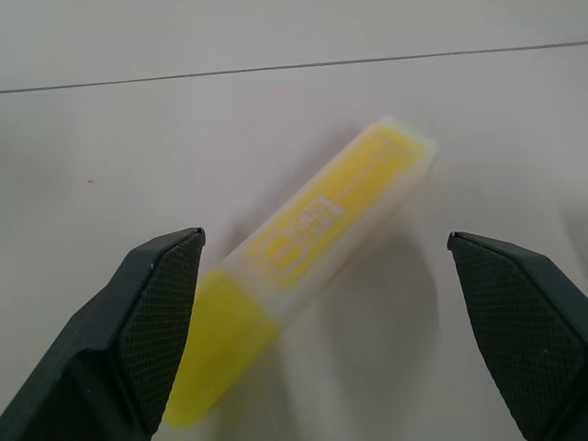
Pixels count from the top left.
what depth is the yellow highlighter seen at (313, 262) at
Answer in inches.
4.0 in.
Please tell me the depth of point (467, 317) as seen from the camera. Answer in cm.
10.0 cm.
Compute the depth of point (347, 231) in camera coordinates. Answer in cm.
10.6 cm.
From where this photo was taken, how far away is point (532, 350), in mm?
66 mm.
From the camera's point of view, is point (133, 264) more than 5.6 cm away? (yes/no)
Yes.
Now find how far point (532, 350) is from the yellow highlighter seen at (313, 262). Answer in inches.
2.1 in.
